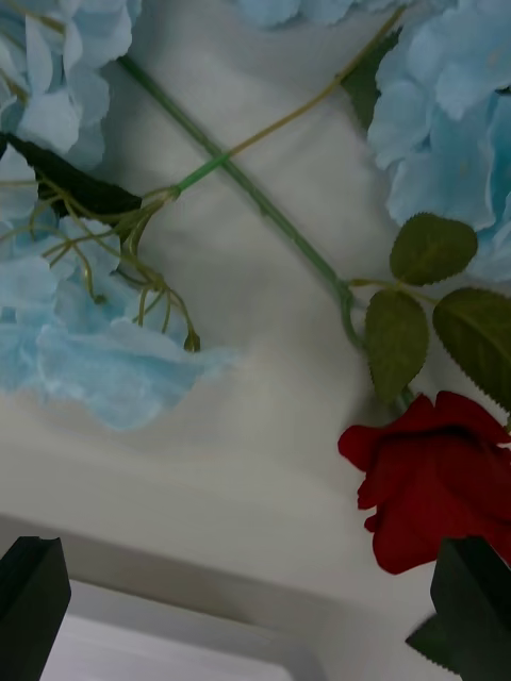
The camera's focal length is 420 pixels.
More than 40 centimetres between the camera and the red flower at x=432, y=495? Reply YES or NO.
NO
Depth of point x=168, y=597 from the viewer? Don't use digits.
Twenty-six centimetres
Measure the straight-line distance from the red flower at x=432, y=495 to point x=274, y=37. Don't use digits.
Twenty-four centimetres
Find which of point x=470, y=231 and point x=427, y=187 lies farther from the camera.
Point x=427, y=187
